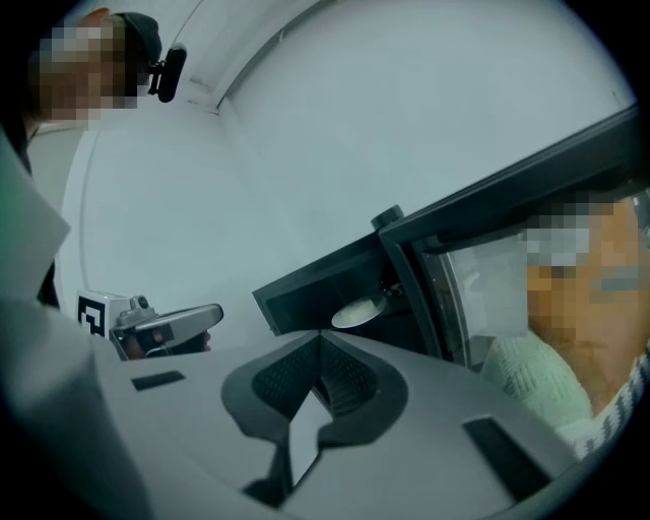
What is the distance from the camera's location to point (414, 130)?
483mm

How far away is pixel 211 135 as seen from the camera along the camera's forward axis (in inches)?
32.89

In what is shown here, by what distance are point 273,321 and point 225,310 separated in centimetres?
38.6

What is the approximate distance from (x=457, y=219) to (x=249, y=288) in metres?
0.800

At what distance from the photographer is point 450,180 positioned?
1.568ft

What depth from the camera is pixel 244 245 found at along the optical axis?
77.8cm

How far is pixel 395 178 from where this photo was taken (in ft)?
1.904

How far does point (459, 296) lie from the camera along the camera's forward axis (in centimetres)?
12.6

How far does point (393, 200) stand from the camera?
0.609 metres

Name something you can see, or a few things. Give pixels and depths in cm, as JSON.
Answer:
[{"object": "pale plate", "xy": [358, 313], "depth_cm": 36.4}]

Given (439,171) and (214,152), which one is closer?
(439,171)

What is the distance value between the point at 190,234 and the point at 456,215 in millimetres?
879

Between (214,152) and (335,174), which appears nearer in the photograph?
(335,174)

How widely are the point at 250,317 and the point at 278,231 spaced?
53.6 cm

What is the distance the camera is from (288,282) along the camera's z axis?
30.6 centimetres

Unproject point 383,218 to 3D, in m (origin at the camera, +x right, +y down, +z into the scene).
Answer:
(0.064, -0.043, 0.159)

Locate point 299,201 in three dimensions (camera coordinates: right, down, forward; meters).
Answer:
(-0.144, -0.320, 0.827)

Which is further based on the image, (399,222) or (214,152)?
(214,152)
